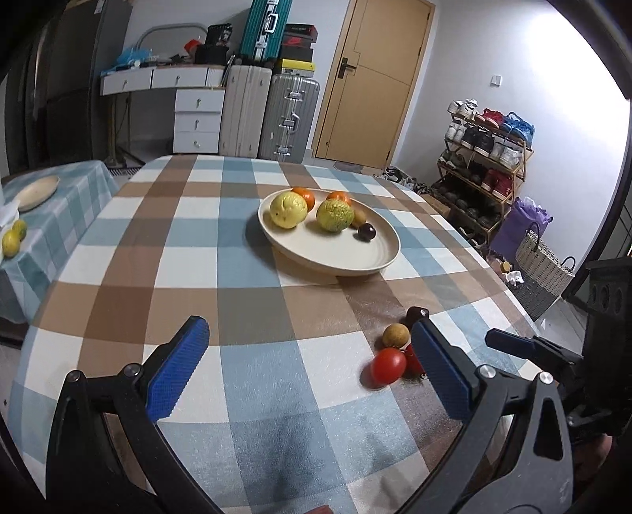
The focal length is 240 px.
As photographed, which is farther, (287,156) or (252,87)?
(287,156)

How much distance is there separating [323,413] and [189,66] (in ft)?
6.020

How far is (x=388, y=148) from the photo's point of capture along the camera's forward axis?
8.178 feet

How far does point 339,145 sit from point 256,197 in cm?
221.0

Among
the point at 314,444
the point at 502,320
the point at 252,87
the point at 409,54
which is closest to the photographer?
the point at 314,444

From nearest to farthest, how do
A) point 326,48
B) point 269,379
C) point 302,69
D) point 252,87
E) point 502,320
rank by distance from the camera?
point 269,379 < point 502,320 < point 252,87 < point 302,69 < point 326,48

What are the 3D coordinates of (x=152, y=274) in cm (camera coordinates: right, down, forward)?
(-16.2, 2.8, 21.2)

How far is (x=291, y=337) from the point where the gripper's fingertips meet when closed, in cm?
8.4

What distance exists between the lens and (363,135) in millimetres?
2322

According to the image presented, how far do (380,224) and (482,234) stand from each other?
1.467 meters

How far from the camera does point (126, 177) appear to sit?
124.4 centimetres

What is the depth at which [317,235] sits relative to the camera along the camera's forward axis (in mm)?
332

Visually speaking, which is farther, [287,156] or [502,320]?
[287,156]

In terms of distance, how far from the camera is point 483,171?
1.370 m

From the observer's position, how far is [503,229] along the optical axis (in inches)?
45.34

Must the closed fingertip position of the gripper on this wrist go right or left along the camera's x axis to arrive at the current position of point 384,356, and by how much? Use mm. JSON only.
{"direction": "right", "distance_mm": 60}

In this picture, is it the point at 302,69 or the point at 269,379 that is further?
the point at 302,69

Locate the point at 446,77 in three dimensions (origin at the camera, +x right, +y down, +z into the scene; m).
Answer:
(1.353, -1.682, 1.673)

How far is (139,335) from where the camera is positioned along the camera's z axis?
0.158 m

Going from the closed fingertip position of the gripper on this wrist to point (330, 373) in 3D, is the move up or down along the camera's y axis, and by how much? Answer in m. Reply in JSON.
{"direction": "down", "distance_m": 0.067}

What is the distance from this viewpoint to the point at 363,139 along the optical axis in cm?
235.8

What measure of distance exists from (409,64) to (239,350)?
112.25 inches

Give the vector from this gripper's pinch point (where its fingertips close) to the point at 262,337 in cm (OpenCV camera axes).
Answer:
(-4.0, 4.1, 6.4)

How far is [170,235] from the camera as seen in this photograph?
268 mm

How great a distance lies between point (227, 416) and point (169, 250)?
192 millimetres

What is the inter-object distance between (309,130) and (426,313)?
1716mm

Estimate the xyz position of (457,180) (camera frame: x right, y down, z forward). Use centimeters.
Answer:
(120.1, -55.0, 166.4)
